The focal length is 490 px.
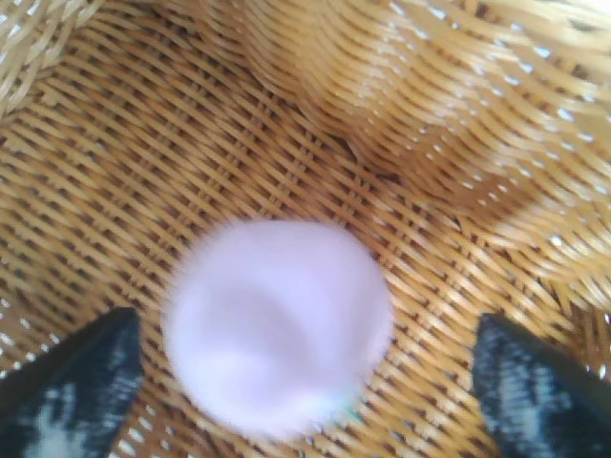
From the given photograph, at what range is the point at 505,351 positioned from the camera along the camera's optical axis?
0.106 meters

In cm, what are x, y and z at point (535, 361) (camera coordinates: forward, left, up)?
(9.6, -4.4, -2.8)

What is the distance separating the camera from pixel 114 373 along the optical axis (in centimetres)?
10.6

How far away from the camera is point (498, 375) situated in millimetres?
109

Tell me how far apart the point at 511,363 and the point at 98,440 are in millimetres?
87

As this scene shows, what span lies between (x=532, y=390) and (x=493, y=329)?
0.058ft

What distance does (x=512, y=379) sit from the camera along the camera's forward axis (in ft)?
0.340

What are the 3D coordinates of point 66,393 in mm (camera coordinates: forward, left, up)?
(87, 43, -31)

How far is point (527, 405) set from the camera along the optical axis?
0.098 metres

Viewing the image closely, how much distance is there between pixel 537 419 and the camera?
94mm

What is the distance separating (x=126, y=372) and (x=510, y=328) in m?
0.087

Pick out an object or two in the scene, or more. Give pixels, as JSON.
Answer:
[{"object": "basket floor", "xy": [287, 154]}]

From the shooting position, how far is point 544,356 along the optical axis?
0.317ft

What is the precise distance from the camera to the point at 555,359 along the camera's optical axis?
0.096 metres
